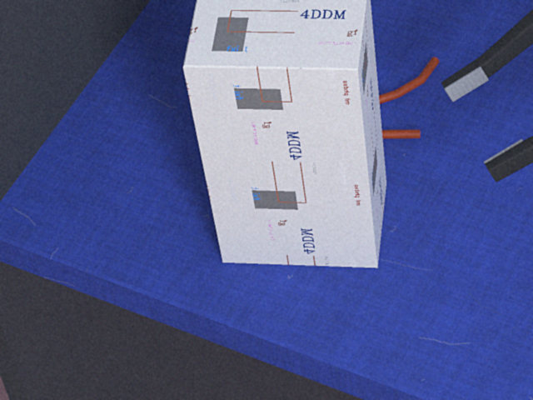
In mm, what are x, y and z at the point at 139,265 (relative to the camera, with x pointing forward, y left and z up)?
(1198, 80, -41)

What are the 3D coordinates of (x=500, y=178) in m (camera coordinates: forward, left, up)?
(1.065, -0.131, 0.012)

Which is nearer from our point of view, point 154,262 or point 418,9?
point 154,262

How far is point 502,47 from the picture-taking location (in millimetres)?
1121

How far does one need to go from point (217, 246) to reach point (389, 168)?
0.405 ft

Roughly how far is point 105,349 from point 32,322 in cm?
13.2

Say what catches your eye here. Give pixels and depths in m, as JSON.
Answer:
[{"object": "box", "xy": [289, 129], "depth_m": 1.083}]

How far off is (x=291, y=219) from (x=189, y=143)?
0.449 ft

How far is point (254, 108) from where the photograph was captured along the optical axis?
1.07 m

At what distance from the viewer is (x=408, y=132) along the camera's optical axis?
4.057 ft

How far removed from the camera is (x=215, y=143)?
110.1 cm

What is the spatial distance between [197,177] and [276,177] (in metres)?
0.13

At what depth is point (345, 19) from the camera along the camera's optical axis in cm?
106.1

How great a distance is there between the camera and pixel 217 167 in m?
1.12

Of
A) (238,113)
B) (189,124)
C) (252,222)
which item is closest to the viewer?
(238,113)

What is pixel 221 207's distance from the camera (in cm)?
114.8

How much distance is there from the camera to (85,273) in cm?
120.4

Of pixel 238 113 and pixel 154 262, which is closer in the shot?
pixel 238 113
